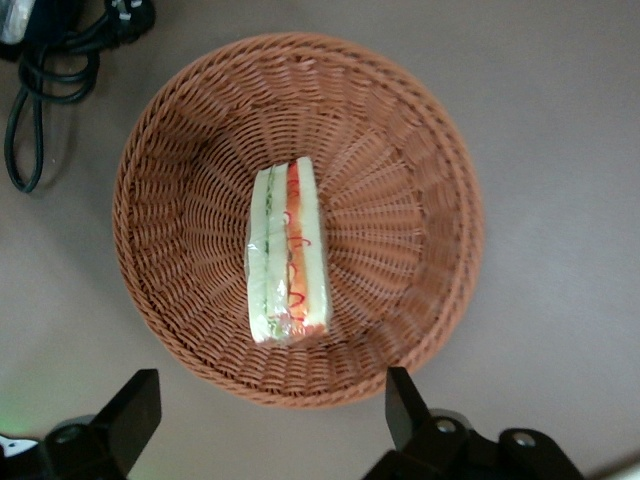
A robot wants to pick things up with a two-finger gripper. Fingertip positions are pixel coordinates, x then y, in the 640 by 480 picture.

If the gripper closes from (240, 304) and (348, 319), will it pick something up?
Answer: Yes

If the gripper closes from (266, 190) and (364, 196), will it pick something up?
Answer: No

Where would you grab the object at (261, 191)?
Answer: [[228, 296], [353, 272]]

